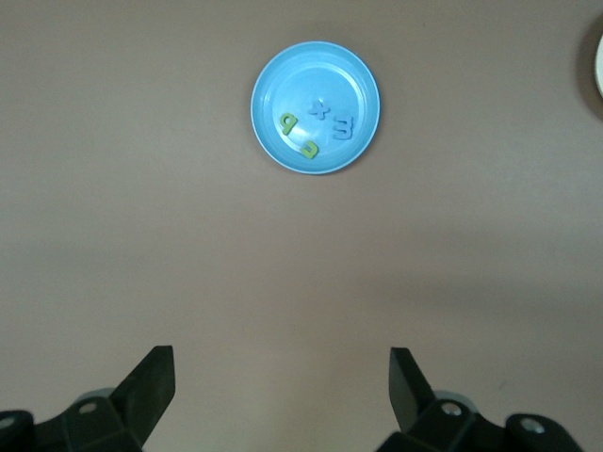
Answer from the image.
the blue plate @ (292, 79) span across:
0.201 meters
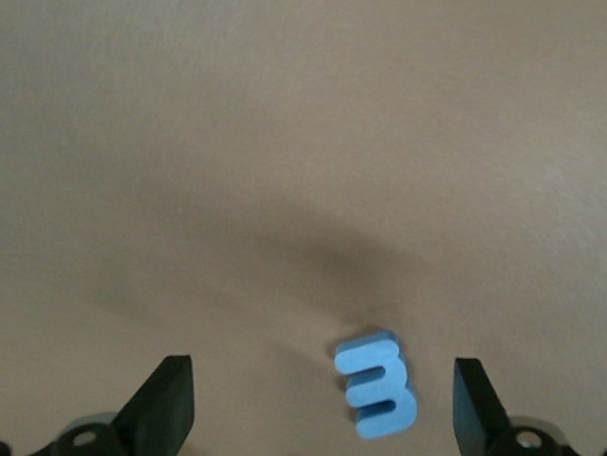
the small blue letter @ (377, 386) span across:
0.024 meters
